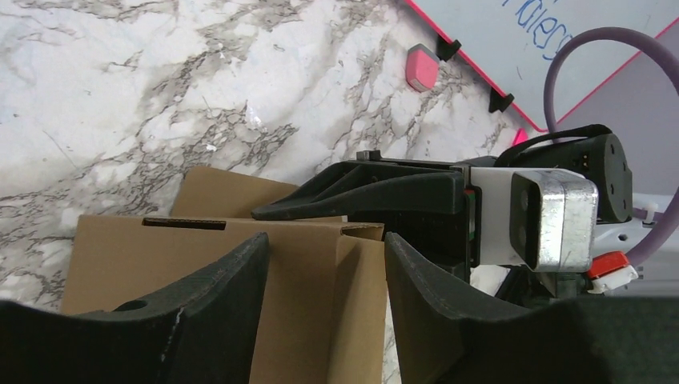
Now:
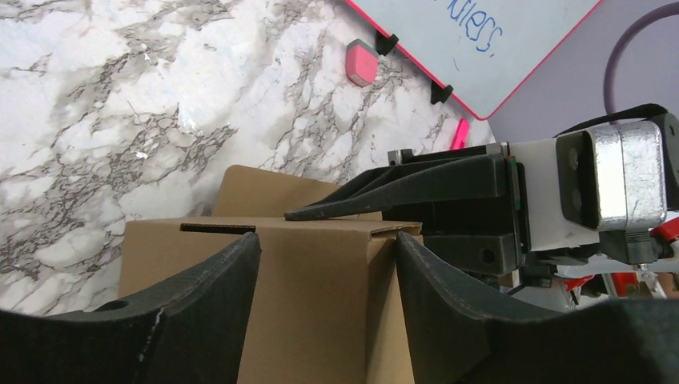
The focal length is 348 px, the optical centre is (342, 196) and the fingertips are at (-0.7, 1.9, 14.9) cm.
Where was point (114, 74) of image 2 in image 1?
[193, 70]
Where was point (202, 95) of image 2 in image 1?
[269, 93]
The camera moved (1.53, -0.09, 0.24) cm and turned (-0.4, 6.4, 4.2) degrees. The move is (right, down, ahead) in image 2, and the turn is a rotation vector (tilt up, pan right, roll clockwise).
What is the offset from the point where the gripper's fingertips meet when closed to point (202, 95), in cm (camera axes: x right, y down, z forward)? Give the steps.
Same point in image 1: (269, 93)
Lens distortion: small
With the camera's turn undone = (269, 93) rotated by (0.4, -6.4, -4.2) degrees = (219, 94)
Shift in x = 219 - 202 = 17 px
Pixels from centre = 219 - 342 = -123 px
Depth = (focal length * move right - pixels from centre * move ahead) / shift = (348 * 1.53 - (-123) * 0.24) / 17 = (532.44 - (-29.52)) / 17 = 561.96 / 17 = 33.1 cm
Right of the camera = (x - centre x) * depth / focal length = (202 - 342) * 33.1 / 348 = -13.3 cm
Down from the camera = (y - centre y) * depth / focal length = (95 - 196) * 33.1 / 348 = -9.6 cm
Offset = (right, down, depth) - fingertips = (-13.3, -9.6, 33.1) - (-0.7, 1.9, 14.9) = (-12.6, -11.5, 18.2) cm
Would the fingertips close on that exact spot? no
